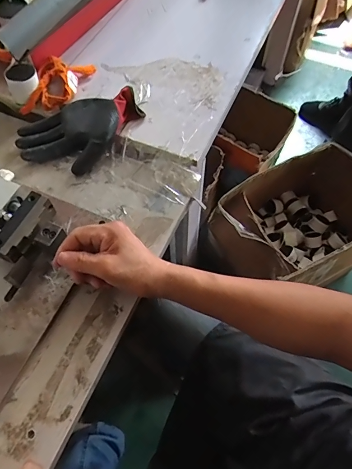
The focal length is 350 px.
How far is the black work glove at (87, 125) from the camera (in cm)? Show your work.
Edge pixels: (21, 157), (135, 99)
True span ~ 20.5 cm
Apparent span = sqrt((135 - 21)**2 + (157 - 99)**2) = 128 px
Depth = focal length * true span / apparent span = 350 * 20.5 / 128 = 56.1 cm
